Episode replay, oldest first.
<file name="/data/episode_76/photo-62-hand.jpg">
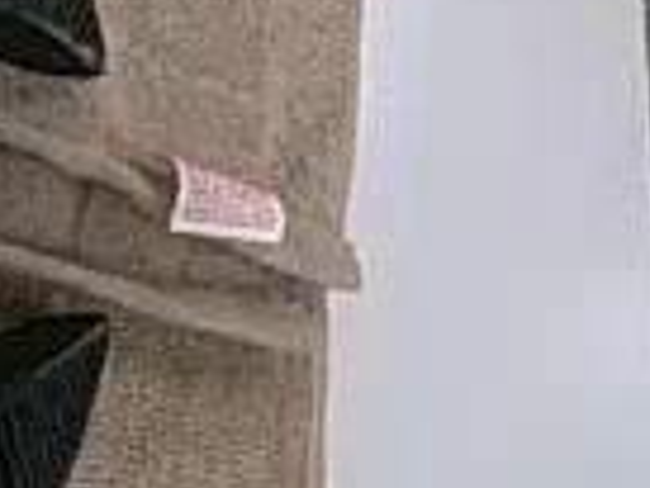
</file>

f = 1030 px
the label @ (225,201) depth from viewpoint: 22.1 cm
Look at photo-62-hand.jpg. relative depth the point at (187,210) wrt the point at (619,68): -22.5 cm
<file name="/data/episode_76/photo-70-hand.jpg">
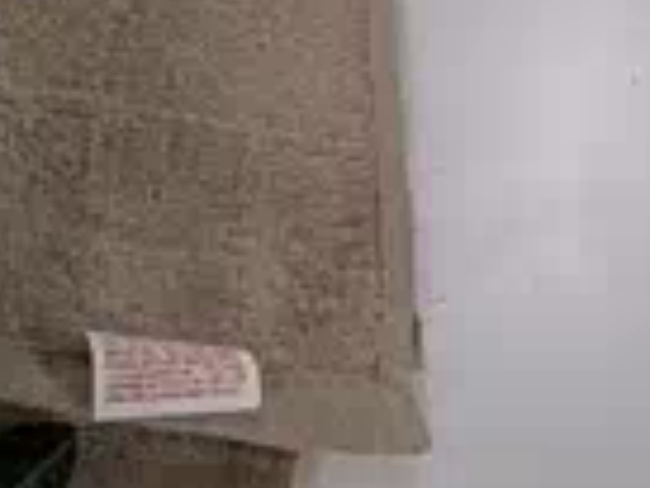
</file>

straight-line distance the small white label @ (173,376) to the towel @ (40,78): 7.2 cm
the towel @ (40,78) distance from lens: 21.2 cm
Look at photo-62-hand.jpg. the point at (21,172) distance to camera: 19.8 cm
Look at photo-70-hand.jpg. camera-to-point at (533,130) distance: 27.9 cm
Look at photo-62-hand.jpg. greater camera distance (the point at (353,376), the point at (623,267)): the point at (623,267)
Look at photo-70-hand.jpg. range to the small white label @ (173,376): 17.8 cm
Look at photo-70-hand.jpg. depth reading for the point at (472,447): 23.4 cm
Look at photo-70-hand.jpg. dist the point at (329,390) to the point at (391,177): 5.4 cm
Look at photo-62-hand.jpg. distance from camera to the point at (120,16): 22.7 cm
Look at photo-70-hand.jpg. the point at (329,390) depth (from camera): 20.3 cm
